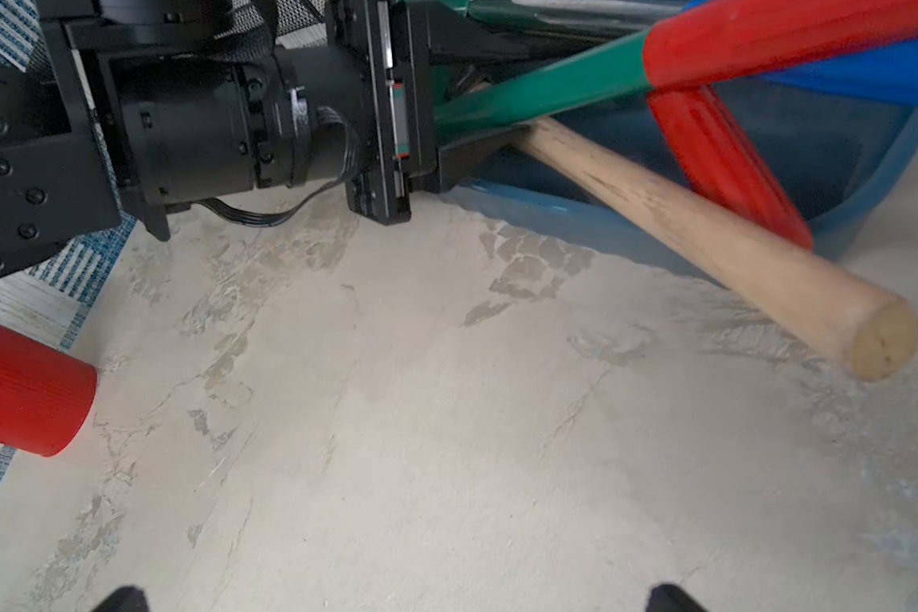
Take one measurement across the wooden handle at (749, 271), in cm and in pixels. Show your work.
Actual span: about 13.6 cm
Endpoints: (580, 186), (912, 354)
Span in the image = sqrt((912 - 580)^2 + (354 - 186)^2) = 372 px
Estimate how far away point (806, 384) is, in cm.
25.6
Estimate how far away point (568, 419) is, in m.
0.311
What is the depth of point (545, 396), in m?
0.325
